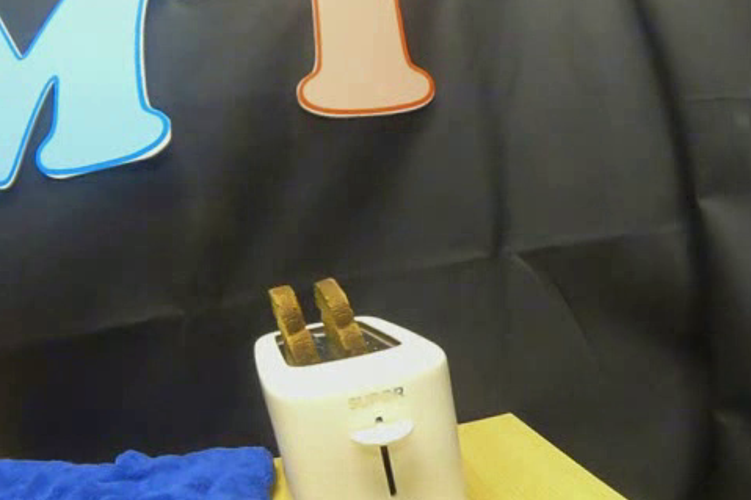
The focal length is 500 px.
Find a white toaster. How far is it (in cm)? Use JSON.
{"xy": [359, 408], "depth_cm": 29.3}
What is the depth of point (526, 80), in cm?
52.8
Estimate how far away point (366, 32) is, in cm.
49.4
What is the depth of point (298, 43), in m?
0.471
